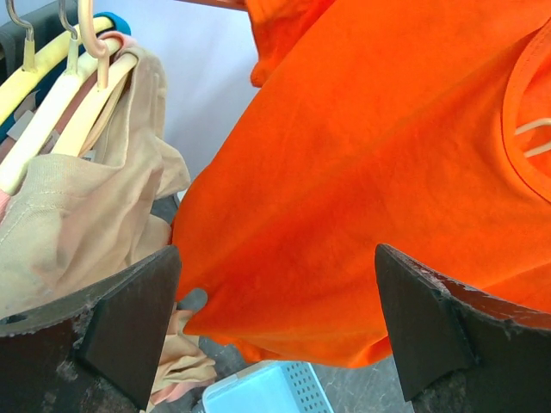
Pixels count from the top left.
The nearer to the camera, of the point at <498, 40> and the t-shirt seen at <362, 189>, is the point at <498, 40>.
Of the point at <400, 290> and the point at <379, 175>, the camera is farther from the point at <379, 175>.
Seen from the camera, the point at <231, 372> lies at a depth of 0.603 meters.
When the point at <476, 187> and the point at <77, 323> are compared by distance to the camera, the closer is the point at <77, 323>.
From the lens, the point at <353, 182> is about 0.277 meters away.
